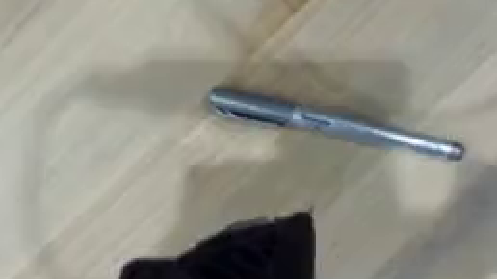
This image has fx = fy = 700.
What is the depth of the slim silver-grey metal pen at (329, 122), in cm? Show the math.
Real size ≈ 14.2 cm
Endpoints: (209, 98), (464, 149)
Apparent size = √((464 − 209)² + (149 − 98)²) = 260 px
Depth = focal length × real size ÷ apparent size = 700 × 14.2 ÷ 260 = 38.2 cm
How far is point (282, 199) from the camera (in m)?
0.390
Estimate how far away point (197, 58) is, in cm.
38.0
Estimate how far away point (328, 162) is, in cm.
39.0
